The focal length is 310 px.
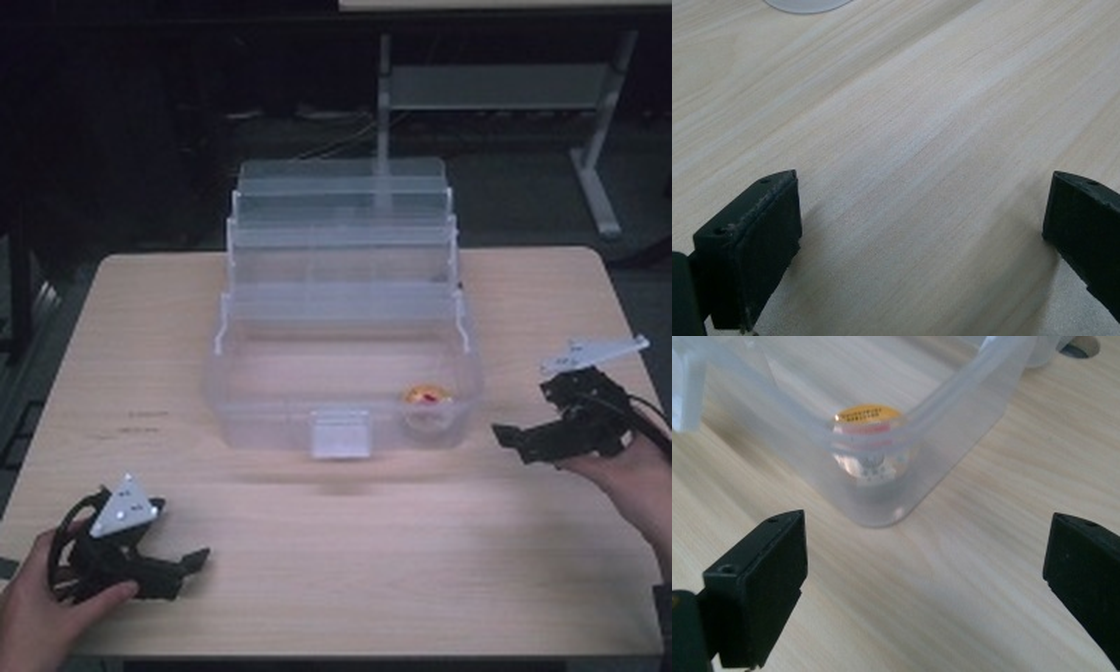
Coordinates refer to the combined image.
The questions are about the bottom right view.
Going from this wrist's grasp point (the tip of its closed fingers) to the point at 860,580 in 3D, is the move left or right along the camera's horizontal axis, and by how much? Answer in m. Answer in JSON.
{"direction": "left", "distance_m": 0.031}

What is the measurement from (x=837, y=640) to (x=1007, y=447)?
0.19 metres

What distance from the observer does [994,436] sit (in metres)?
0.25

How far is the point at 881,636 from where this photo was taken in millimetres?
179

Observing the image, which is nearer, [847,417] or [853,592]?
[853,592]

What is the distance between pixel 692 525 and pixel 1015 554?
223 millimetres

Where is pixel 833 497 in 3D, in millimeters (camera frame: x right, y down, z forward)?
(-45, -5, 220)

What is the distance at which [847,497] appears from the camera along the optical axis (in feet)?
0.72

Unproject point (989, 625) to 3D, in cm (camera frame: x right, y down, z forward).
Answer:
(5.6, 7.3, 18.2)

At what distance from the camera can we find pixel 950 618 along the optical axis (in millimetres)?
184

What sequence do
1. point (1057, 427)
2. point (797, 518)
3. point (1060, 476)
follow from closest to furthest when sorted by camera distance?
point (797, 518), point (1060, 476), point (1057, 427)

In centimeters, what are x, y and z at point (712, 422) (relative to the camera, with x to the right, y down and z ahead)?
(-15.5, -6.9, 25.4)

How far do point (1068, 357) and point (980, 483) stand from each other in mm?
179

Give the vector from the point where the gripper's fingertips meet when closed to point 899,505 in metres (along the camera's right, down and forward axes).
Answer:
(-0.006, -0.005, 0.104)

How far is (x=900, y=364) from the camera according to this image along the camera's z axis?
28.5cm

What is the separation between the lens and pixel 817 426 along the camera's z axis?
0.13m

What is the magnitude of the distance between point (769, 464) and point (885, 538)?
0.358 ft

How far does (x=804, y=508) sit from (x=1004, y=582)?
0.473 feet

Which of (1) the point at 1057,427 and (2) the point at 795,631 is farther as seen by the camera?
(1) the point at 1057,427

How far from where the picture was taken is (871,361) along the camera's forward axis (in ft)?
0.94

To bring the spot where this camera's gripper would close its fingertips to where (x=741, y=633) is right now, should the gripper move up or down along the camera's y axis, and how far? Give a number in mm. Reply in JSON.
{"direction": "down", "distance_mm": 21}

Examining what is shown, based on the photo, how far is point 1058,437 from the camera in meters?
0.25

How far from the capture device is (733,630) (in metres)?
0.06

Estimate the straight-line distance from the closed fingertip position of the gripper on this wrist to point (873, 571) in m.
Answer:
0.10

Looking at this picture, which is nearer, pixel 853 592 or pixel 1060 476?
pixel 853 592

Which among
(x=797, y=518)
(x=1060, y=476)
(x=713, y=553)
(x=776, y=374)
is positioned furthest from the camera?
(x=776, y=374)

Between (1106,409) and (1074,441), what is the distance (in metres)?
0.05
